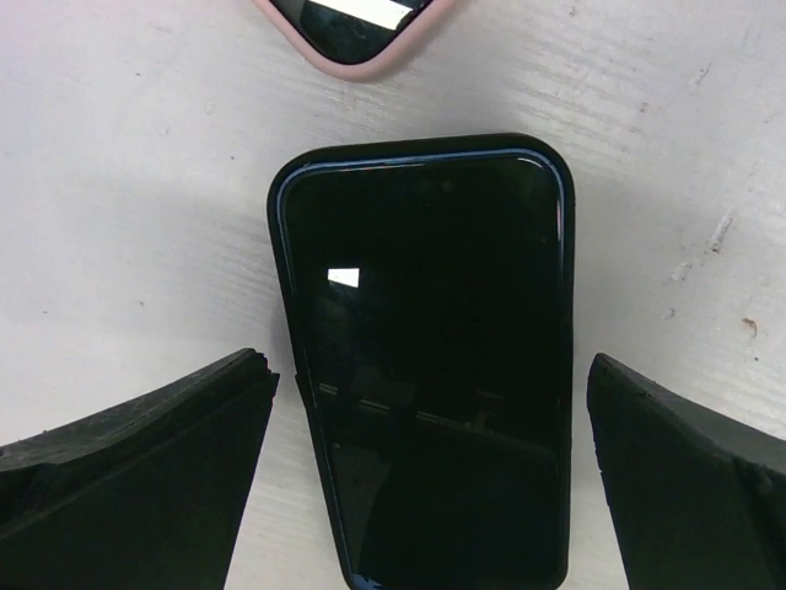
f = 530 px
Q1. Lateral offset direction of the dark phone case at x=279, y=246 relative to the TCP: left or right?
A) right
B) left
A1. B

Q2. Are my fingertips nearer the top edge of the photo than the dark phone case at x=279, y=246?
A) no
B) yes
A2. A

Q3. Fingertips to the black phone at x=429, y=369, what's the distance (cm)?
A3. 0.3 cm

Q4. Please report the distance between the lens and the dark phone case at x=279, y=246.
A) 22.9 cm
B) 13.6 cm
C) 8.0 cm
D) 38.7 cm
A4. B

